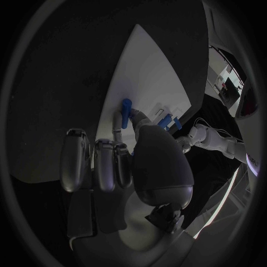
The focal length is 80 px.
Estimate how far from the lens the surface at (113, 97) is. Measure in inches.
3.9
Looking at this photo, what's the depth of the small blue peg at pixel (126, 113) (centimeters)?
11.9
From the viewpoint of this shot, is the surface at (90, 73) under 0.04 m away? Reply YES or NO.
NO
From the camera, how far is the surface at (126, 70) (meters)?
0.076
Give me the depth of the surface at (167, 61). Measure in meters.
0.085
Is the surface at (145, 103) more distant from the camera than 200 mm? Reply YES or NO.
NO
